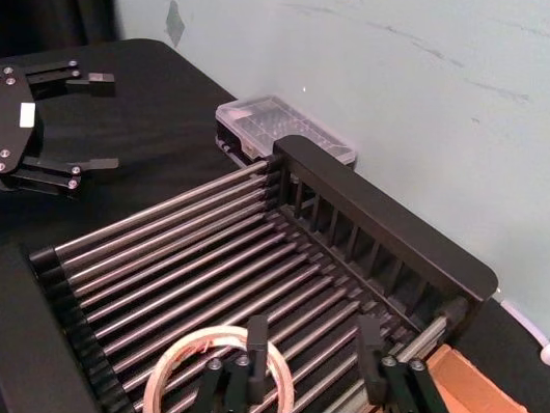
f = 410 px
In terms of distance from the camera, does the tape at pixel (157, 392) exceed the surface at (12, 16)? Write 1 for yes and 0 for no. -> 0
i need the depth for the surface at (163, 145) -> Depth: 51 centimetres.
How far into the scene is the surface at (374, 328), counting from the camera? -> That's 17 centimetres.
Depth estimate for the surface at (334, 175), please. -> Depth: 34 centimetres.
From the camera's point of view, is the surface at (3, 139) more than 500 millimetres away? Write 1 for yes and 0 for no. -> 0
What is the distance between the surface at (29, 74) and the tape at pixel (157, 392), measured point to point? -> Roughly 25 centimetres.
